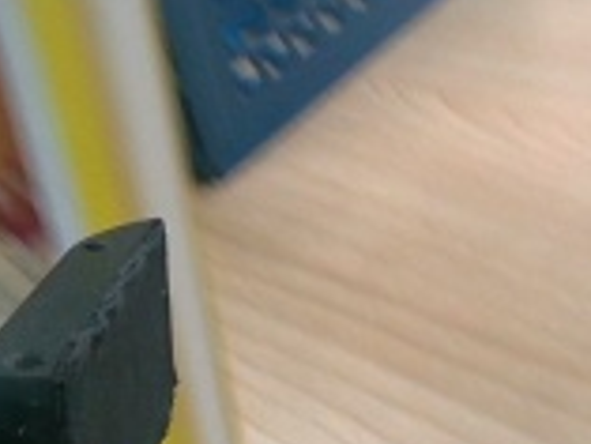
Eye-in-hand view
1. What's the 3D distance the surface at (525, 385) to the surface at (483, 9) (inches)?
8.6 inches
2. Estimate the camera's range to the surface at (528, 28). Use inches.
13.9 inches
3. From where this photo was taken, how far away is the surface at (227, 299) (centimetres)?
25.8 centimetres
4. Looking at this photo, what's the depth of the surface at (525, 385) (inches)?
8.2 inches
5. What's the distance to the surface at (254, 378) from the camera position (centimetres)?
23.0 centimetres
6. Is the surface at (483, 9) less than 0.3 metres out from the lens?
nope
